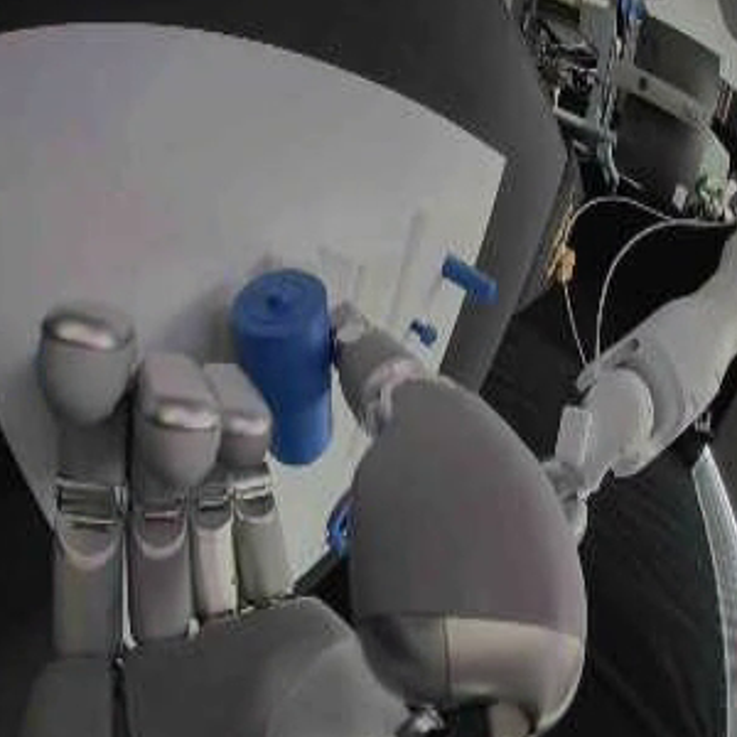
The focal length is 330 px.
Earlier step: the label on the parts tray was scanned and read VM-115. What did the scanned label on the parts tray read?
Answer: VM-115
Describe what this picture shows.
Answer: A grey robot hand reaches toward a large blue object on a white surface, with smaller blue pieces nearby and a second robot arm and other equipment to the right.
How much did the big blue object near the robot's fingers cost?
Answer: The photo can't tell me what the blue object cost.
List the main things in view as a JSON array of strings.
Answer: ["grey robot hand", "large blue rounded object", "small blue pieces", "white surface", "light grey robot arm", "cables", "dark equipment in the background"]
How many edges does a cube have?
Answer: A cube has 12 edges.
In this image, is the blue cylinder at x=291, y=364 over 200 mm away from the camera?
Answer: No
